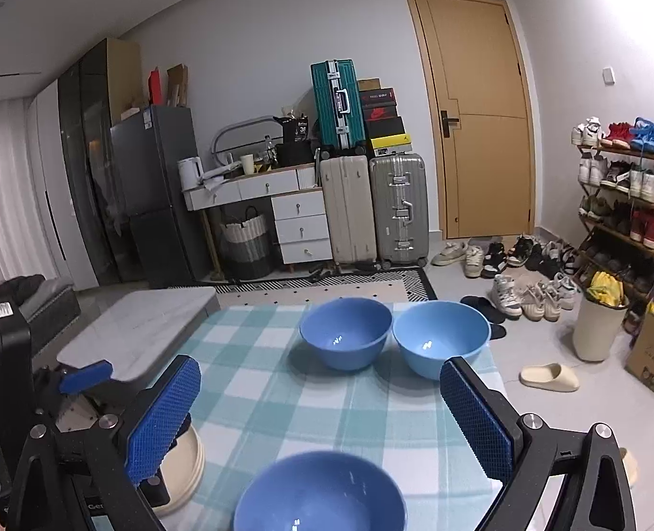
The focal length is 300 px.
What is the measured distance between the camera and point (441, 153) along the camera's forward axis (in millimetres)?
2061

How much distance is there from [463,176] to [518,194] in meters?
0.555

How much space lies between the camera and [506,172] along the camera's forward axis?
2.031 metres

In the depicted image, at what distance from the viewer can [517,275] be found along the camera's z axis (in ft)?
5.178

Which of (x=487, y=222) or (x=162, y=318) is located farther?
(x=487, y=222)

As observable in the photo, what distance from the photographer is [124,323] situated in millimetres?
973

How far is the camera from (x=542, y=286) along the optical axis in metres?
1.190

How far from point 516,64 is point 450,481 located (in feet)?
9.181

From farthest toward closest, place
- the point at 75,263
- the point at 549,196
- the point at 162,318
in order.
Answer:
the point at 75,263 → the point at 549,196 → the point at 162,318

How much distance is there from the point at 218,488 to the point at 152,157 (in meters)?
2.160

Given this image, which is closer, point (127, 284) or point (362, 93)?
point (362, 93)

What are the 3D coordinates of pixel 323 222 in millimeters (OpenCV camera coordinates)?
(-19, -279, 1890)

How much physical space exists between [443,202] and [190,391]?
2401 millimetres

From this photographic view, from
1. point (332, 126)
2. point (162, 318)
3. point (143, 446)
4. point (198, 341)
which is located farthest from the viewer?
point (332, 126)

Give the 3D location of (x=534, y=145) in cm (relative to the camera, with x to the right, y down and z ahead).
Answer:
(175.2, -103.8, 187.9)

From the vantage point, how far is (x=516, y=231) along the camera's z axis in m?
2.199

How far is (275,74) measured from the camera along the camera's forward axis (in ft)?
6.428

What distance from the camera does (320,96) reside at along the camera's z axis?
1.621m

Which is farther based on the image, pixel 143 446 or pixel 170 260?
pixel 170 260

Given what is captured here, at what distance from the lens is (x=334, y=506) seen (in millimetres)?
258

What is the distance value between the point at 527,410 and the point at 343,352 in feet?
2.658

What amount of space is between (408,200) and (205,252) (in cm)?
161.4

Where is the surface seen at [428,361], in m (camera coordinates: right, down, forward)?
(0.151, 0.140, 0.401)
